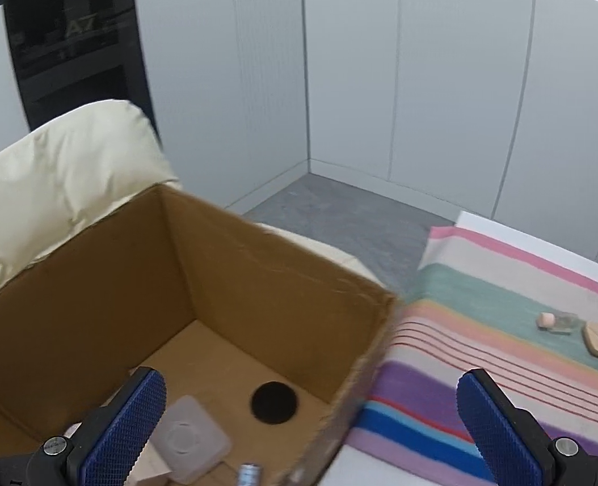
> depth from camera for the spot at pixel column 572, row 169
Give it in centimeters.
That's 90 centimeters.
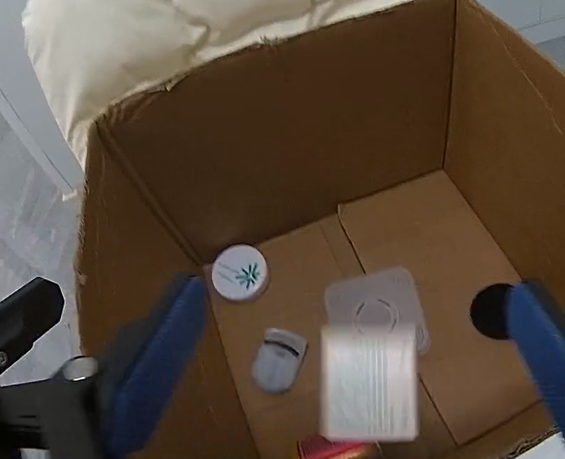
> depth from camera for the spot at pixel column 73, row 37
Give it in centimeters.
That's 38 centimeters.
